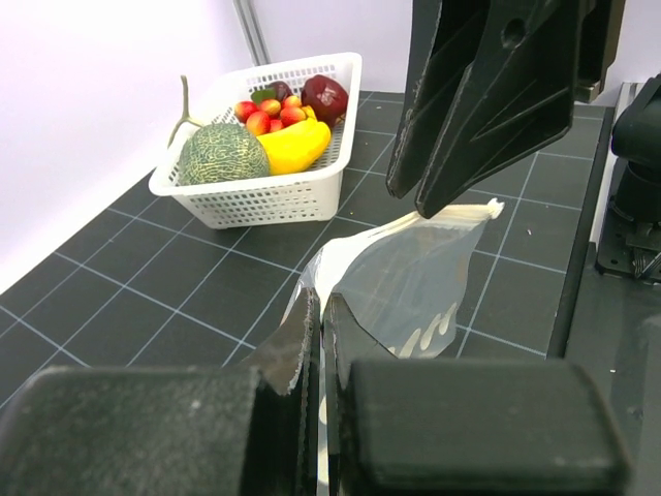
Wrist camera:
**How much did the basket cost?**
The photo can't show that.

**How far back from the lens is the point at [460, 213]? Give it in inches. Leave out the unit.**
7.7

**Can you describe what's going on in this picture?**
Dark robot grippers are at a translucent bag on a black surface with a grid of pale lines, with a basket of colorful produce behind it.

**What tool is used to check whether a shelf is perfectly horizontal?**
A spirit level

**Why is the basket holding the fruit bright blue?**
It isn't blue; it's white.

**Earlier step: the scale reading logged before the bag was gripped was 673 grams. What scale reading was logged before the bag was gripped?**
673 grams

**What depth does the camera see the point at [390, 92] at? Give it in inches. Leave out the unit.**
30.5

